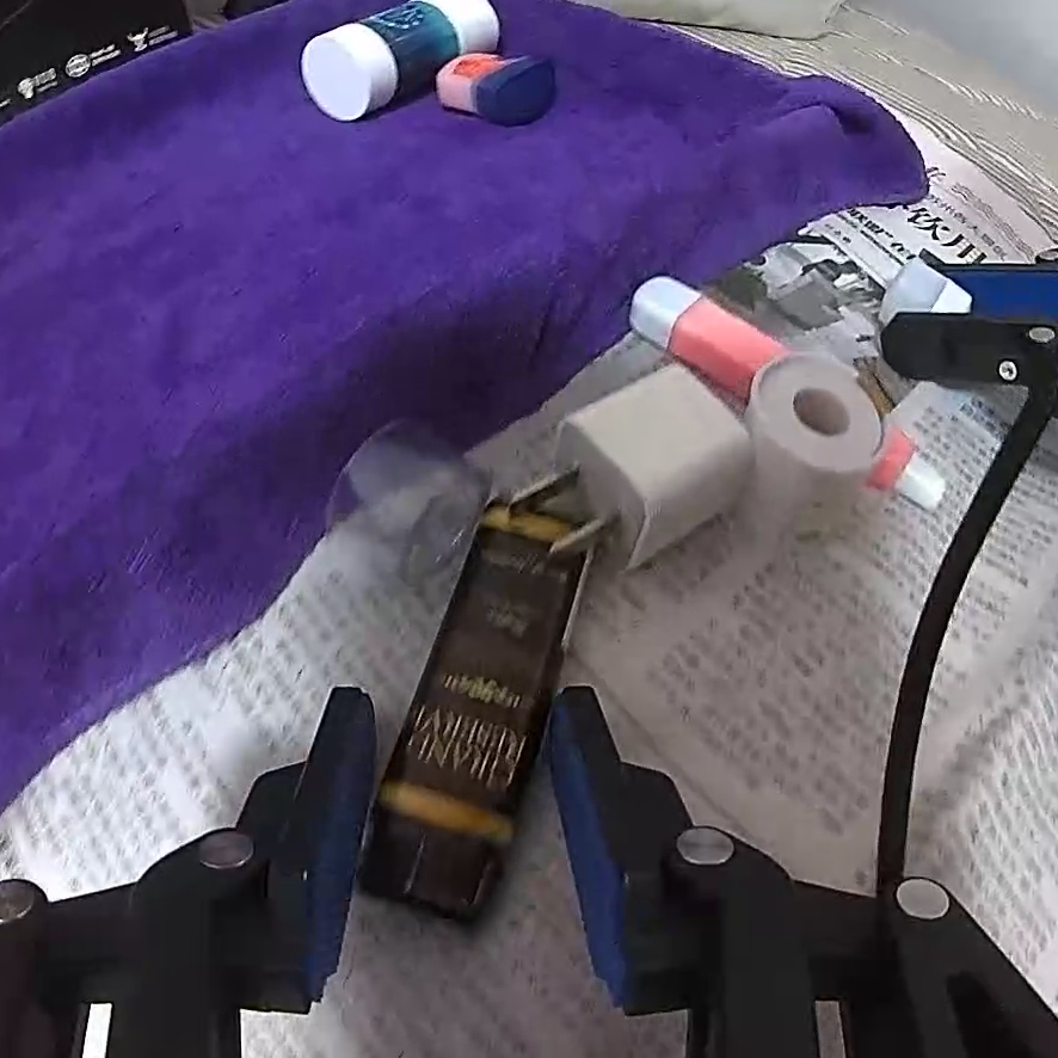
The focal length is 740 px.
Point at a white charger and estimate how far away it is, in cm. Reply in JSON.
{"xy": [656, 469], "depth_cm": 12.5}
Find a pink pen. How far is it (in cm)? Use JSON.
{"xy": [709, 344], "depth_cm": 16.2}
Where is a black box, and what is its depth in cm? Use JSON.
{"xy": [471, 720], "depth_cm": 11.7}
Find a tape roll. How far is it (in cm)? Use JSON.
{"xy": [812, 416], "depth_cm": 13.2}
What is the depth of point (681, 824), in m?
0.081
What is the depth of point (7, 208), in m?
0.213
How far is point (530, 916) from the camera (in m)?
0.107
